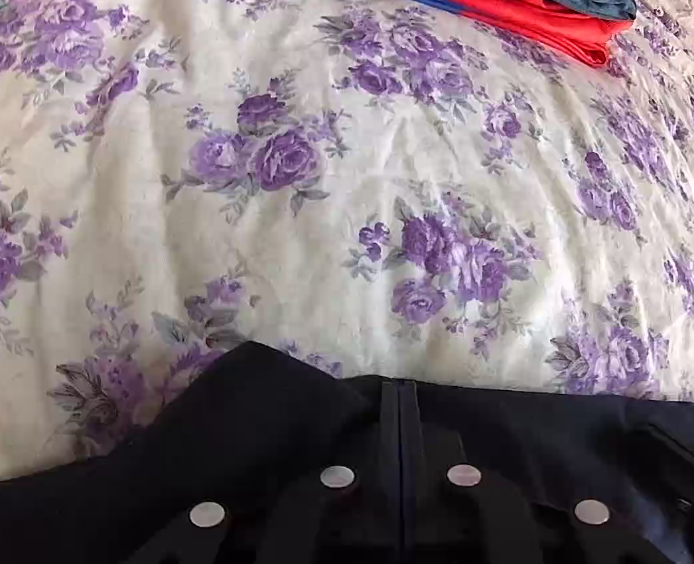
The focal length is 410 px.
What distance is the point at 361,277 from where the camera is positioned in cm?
12.1

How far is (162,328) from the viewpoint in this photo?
102 millimetres

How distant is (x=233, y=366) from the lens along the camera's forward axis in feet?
0.327

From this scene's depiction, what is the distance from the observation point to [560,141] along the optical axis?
0.557ft

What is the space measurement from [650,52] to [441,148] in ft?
1.128

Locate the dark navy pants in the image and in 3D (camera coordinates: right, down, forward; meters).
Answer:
(83, 524), at (-0.067, 0.058, 0.071)

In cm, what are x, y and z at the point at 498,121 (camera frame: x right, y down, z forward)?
(6.5, -7.1, 16.1)

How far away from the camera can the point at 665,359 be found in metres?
0.147

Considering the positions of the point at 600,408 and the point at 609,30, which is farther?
the point at 609,30

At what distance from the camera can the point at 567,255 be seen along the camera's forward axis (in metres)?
0.147

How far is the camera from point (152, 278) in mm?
105

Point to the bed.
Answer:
(328, 139)

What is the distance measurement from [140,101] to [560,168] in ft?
0.574

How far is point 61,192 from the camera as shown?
0.100 metres

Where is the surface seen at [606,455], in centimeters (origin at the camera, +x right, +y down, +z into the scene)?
(9.4, 6.4, 11.8)

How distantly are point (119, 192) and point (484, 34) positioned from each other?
0.638ft

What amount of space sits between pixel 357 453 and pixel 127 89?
0.137m

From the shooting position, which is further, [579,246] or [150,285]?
[579,246]
